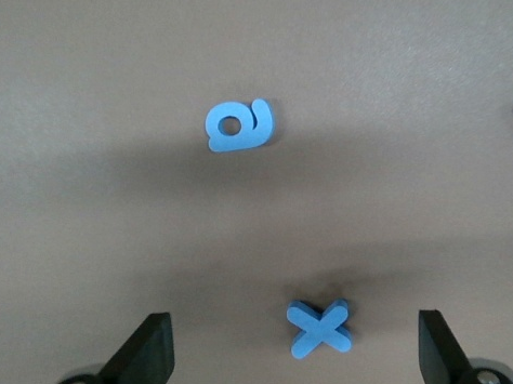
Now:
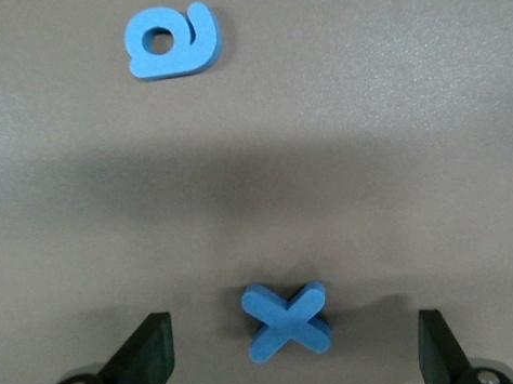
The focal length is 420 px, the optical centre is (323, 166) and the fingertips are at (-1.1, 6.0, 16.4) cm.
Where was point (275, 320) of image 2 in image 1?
[311, 328]
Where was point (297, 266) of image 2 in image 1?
[327, 288]
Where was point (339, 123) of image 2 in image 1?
[360, 184]
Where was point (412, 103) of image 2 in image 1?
[415, 169]
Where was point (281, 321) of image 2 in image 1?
[315, 329]
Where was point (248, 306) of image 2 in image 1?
[291, 317]
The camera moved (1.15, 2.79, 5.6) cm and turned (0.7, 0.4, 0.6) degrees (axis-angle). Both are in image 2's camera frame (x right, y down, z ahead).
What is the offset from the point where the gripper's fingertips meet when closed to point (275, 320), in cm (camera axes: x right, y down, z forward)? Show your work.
In image 1: (311, 328)
Lens distortion: small
Corrected for the turn = (311, 328) rotated by (-0.7, -0.4, -0.6) degrees = (310, 334)
Shift in x = 310 - 275 = 35 px
Pixels from centre = 310 - 323 = -13 px
Depth = (focal length * move right - pixels from centre * move ahead) / shift = (420 * 1.15 - (-13) * 5.6) / 35 = (483 - (-72.8)) / 35 = 555.8 / 35 = 15.9 cm
Right of the camera = (x - centre x) * depth / focal length = (275 - 323) * 15.9 / 420 = -1.8 cm
Down from the camera = (y - centre y) * depth / focal length = (320 - 166) * 15.9 / 420 = 5.8 cm
Offset = (right, down, depth) - fingertips = (-1.8, 5.8, 15.9) - (-1.1, 6.0, 16.4) = (-0.7, -0.2, -0.5) cm
Between the fingers? yes
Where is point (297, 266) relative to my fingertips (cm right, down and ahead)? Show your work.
In image 1: (327, 288)
Lens distortion: small
Corrected for the turn = (327, 288) rotated by (-0.7, -0.4, -0.6) degrees = (325, 294)
Shift in x = 325 - 297 = 28 px
Pixels from centre = 325 - 323 = 2 px
Depth = (focal length * move right - pixels from centre * move ahead) / shift = (420 * 1.15 - 2 * 5.6) / 28 = (483 - 11.2) / 28 = 471.8 / 28 = 16.9 cm
Right of the camera = (x - centre x) * depth / focal length = (297 - 323) * 16.9 / 420 = -1.0 cm
Down from the camera = (y - centre y) * depth / focal length = (266 - 166) * 16.9 / 420 = 4.0 cm
Offset = (right, down, depth) - fingertips = (-1.0, 4.0, 16.9) - (-1.1, 6.0, 16.4) = (0.1, -2.0, 0.5) cm
Between the fingers? no
